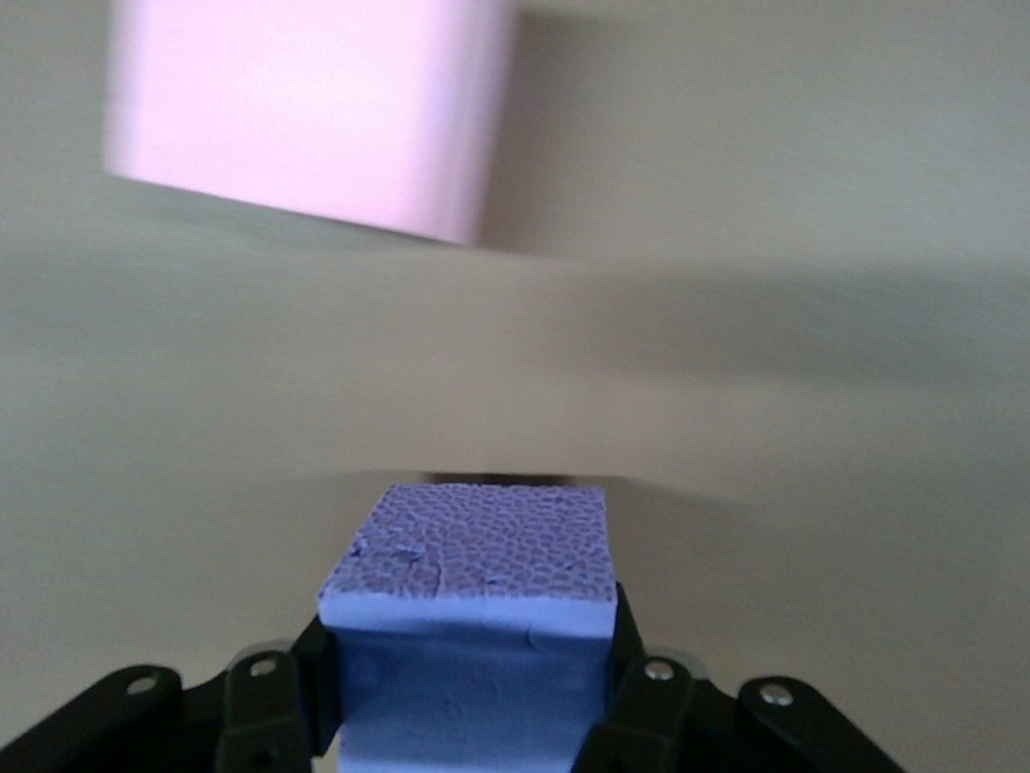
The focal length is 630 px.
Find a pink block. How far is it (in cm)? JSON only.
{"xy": [351, 111], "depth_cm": 11.6}
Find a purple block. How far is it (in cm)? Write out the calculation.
Position in the image: (467, 604)
Edges: (330, 628), (612, 628)
Apparent size = 612 - 330 = 282 px
True size ≈ 5.7 cm
Distance from the camera = focal length × true size / apparent size = 630 × 5.7 / 282 = 12.7 cm
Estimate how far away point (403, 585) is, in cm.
12.4
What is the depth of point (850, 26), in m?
0.16
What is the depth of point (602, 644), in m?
0.12
